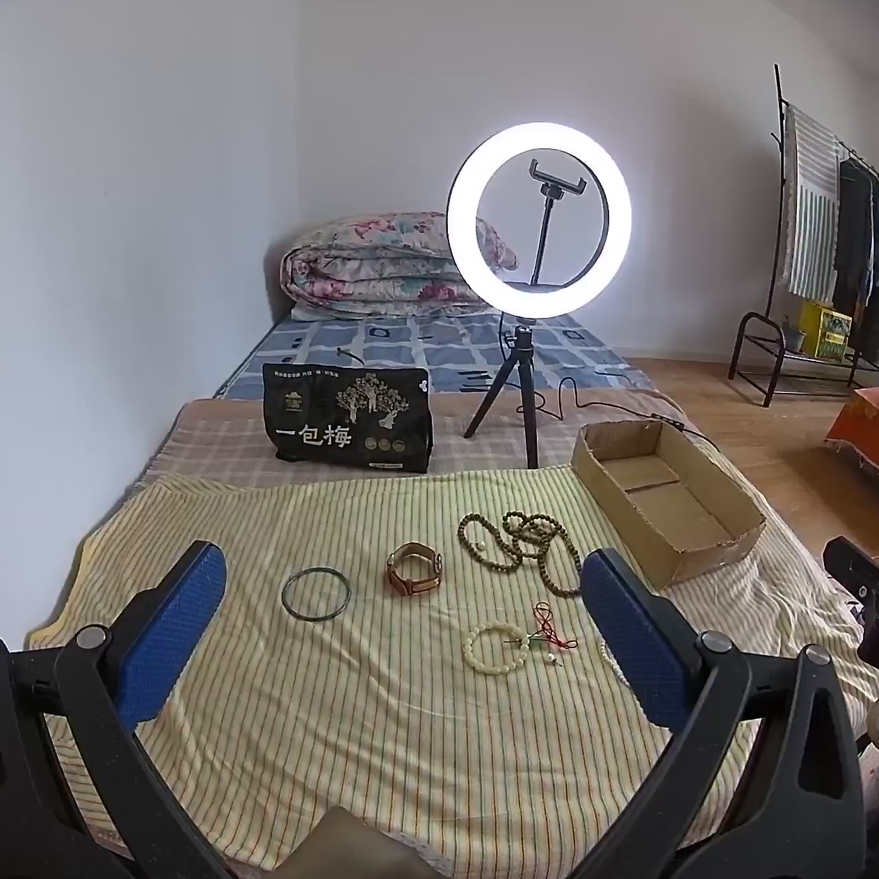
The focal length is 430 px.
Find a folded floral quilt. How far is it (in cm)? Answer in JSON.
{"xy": [371, 265], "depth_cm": 126.2}
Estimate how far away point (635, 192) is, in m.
1.516
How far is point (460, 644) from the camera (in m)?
0.353
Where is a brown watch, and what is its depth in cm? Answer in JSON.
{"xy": [414, 569], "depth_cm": 43.8}
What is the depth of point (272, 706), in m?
0.296
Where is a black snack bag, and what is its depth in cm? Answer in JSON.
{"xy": [350, 418], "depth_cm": 58.1}
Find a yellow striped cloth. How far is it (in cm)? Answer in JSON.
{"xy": [329, 738], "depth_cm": 27.3}
